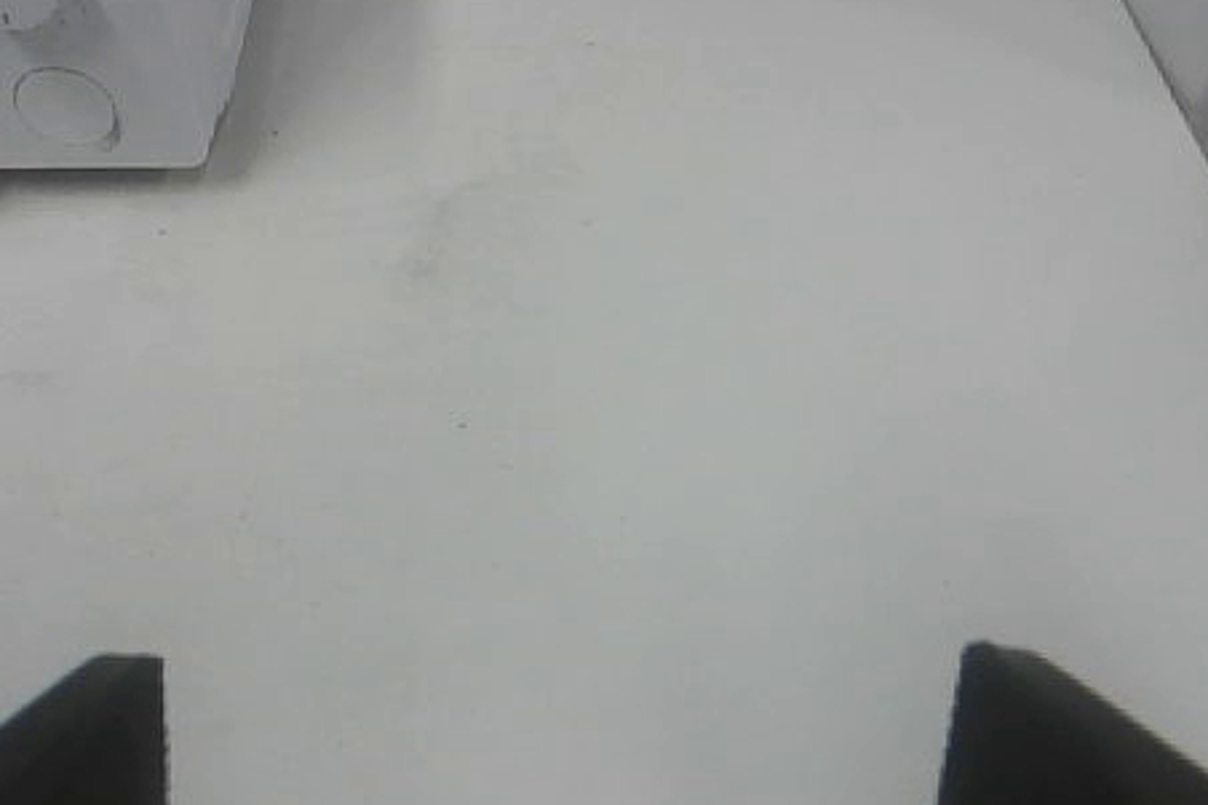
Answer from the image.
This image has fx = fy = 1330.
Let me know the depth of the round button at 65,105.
About 19.4 inches.
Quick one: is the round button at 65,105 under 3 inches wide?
Yes.
